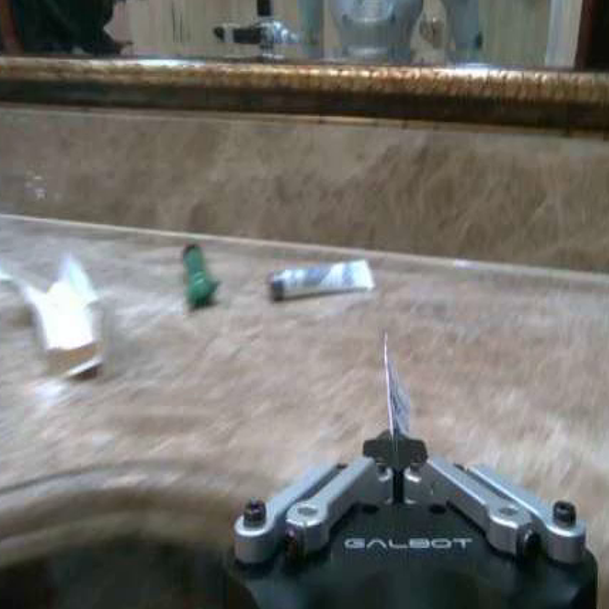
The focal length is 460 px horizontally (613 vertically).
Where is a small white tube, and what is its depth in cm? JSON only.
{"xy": [347, 277], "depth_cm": 51.4}
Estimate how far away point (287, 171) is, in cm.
61.5
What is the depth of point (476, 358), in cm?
40.5
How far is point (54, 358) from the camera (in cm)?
36.1
